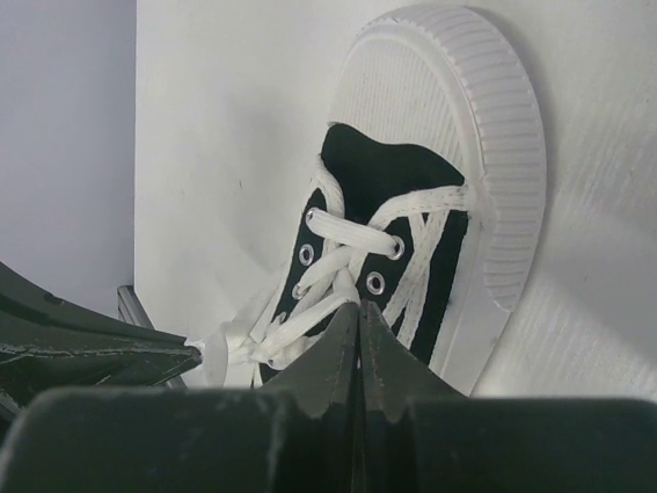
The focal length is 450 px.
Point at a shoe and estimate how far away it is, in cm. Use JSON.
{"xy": [421, 220], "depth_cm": 15.1}
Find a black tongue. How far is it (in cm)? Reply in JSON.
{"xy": [374, 172], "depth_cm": 16.8}
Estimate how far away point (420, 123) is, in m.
0.151
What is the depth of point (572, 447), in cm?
3.1
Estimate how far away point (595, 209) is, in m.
0.148
